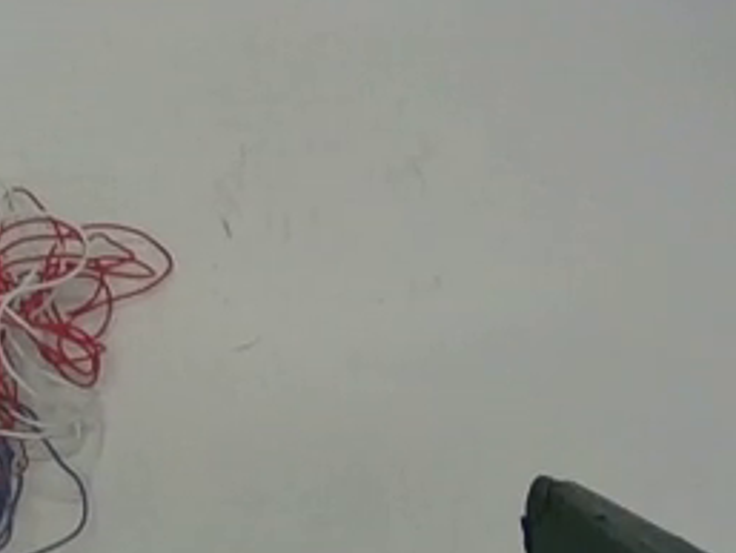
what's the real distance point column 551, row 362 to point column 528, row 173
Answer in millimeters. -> around 106 mm
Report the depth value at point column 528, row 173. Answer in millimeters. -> around 575 mm
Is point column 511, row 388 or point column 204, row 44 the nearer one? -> point column 511, row 388
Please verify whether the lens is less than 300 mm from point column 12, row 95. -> no
